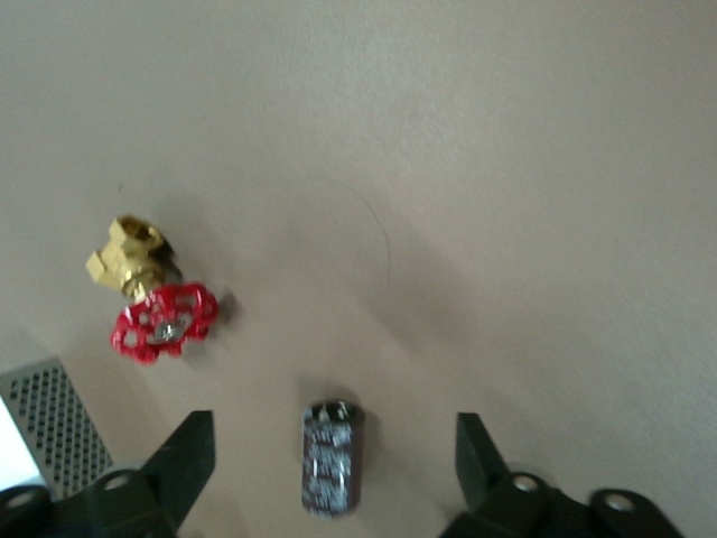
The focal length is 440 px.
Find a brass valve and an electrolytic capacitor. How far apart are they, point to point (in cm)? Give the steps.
Brass valve: pixel (128, 266), depth ≈ 22.0 cm
Electrolytic capacitor: pixel (332, 423), depth ≈ 20.1 cm
Difference across the image ≈ 12.8 cm
Depth difference = 22.0 - 20.1 = 1.9 cm
Straight-line distance = √(difference across the image² + depth difference²) = √(12.8² + 1.9²) = 12.9 cm
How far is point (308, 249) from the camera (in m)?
0.22
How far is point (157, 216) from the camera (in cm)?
24.0
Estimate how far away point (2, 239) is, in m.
0.27
